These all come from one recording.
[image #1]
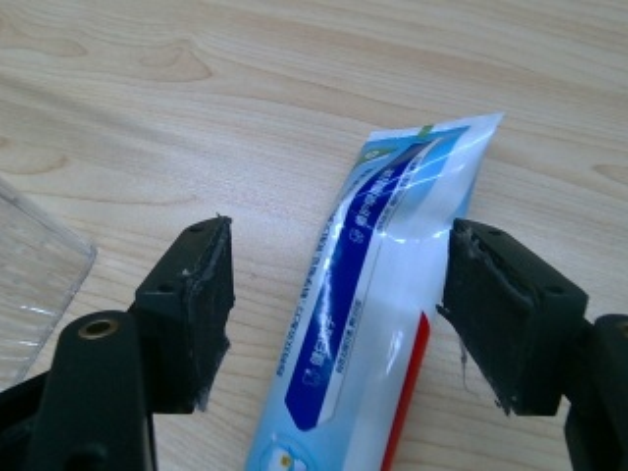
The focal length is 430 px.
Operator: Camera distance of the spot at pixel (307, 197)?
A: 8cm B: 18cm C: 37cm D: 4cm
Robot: B
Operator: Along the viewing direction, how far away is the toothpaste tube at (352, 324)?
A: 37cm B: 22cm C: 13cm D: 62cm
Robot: C
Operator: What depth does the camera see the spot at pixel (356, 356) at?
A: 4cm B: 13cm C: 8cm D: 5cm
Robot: B
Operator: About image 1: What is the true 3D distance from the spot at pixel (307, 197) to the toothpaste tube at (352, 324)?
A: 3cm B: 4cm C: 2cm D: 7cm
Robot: D
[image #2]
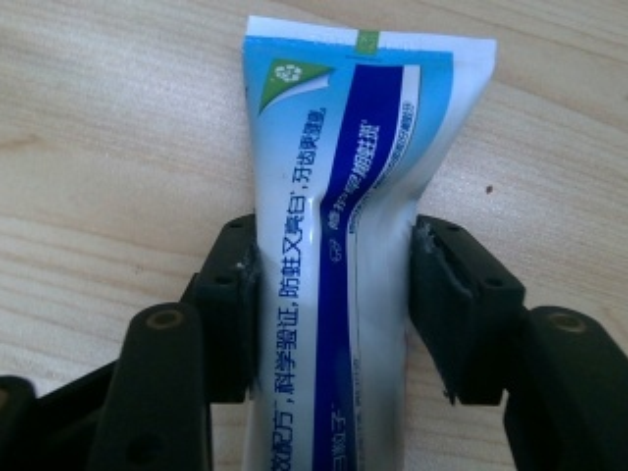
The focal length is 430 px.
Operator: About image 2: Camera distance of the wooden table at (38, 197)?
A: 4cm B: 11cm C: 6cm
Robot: B
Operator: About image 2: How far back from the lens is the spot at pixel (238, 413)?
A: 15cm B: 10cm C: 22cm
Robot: B
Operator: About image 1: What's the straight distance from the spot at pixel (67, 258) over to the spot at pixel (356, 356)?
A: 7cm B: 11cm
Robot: B
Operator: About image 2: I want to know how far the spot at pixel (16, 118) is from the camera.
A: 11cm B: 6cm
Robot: A
